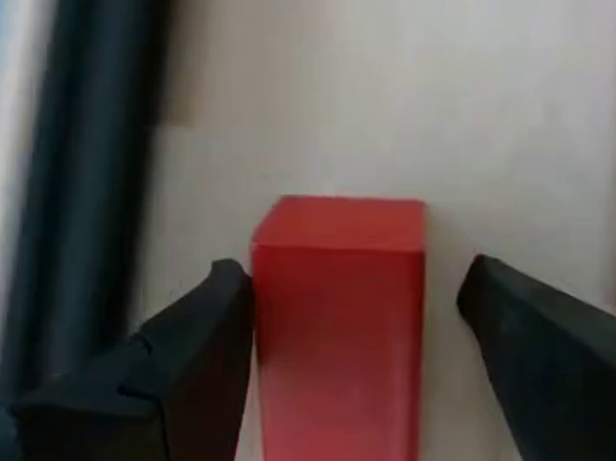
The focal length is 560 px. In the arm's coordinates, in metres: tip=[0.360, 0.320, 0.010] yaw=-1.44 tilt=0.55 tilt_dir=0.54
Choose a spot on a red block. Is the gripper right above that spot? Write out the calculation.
Red block: pixel (339, 308)
Where the gripper would land: (364, 289)
Offset right in the image: about -0.001 m
Offset up in the image: about -0.003 m
Image right, in the arm's axes = (cos(yaw), sin(yaw)) = (cos(-1.44), sin(-1.44)) = (0.130, -0.991)
Image up, in the arm's axes = (-sin(yaw), cos(yaw)) = (0.991, 0.130)
Move = offset right * image right + offset up * image up = -0.001 * (0.130, -0.991) + (-0.003) * (0.991, 0.130) = (-0.003, 0.001) m
New position = tip + move = (0.360, 0.320) + (-0.003, 0.001) = (0.357, 0.321) m
Length of the move = sqrt((-0.003)^2 + 0.001^2) = 0.003 m
Lined up (within 0.02 m)? 0.003 < 0.02, so yes
